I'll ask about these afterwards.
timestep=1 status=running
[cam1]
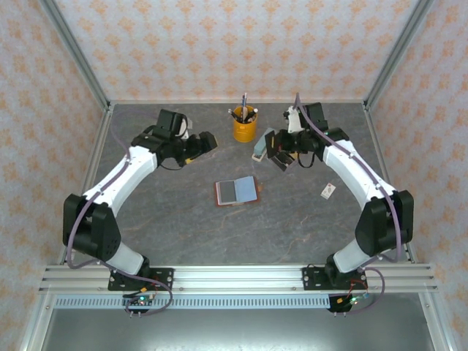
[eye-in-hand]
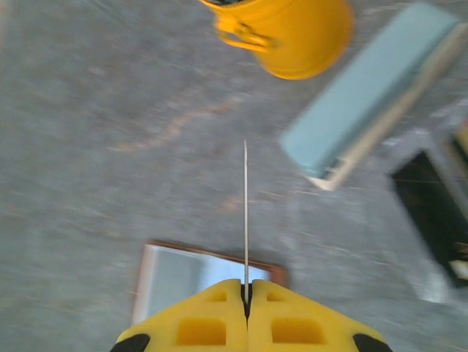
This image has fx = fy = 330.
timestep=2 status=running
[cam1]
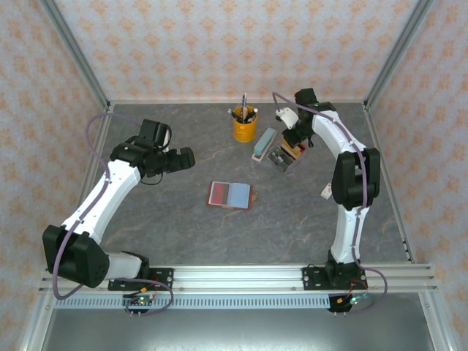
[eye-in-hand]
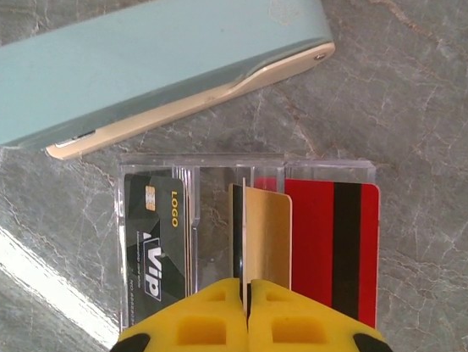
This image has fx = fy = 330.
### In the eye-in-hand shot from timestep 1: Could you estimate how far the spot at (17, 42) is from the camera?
22.4 inches

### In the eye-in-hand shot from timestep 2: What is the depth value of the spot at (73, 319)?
7.5 inches

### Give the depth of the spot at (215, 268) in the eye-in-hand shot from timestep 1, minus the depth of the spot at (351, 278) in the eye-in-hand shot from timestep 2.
7.0 inches

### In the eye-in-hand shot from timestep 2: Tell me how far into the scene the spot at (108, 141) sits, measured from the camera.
6.8 inches

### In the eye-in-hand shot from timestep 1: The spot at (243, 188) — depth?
12.2 inches

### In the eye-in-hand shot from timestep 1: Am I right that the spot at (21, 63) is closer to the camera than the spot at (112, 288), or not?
nope

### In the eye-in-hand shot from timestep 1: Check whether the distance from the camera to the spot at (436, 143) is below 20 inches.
yep

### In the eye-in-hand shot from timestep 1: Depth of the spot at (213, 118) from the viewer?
13.4 inches

